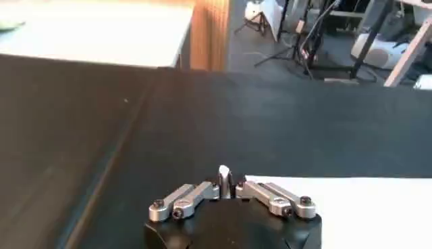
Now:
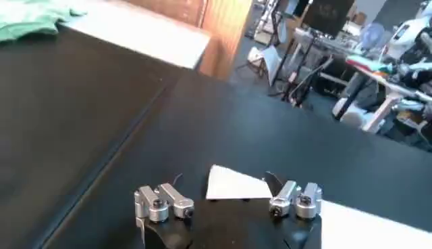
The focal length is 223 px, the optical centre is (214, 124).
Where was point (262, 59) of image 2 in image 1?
[261, 13]
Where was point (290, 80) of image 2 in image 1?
[298, 31]
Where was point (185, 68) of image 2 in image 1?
[163, 67]
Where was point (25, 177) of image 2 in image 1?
out of view
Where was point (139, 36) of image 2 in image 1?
[97, 36]
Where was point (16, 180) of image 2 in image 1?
out of view
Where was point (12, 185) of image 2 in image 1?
out of view
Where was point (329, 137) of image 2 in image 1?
[392, 122]
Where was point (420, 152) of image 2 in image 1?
out of view
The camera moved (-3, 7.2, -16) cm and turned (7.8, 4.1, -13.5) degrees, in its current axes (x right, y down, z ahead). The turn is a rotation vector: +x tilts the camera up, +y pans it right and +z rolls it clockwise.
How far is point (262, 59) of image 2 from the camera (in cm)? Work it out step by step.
In image 1: (261, 13)
Lens distortion: small
Corrected for the turn = (261, 13) rotated by (-7.8, -4.1, 13.5) degrees = (262, 61)
Disparity in y = 61 - 59 = 2 px, too small to triangulate
Depth by eye ≈ 333.5 cm
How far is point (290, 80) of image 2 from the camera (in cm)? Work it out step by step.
In image 1: (298, 31)
Lens distortion: small
Corrected for the turn = (298, 31) rotated by (-7.8, -4.1, 13.5) degrees = (292, 85)
Disparity in y = 85 - 80 = 5 px, too small to triangulate
Depth by eye ≈ 227.1 cm
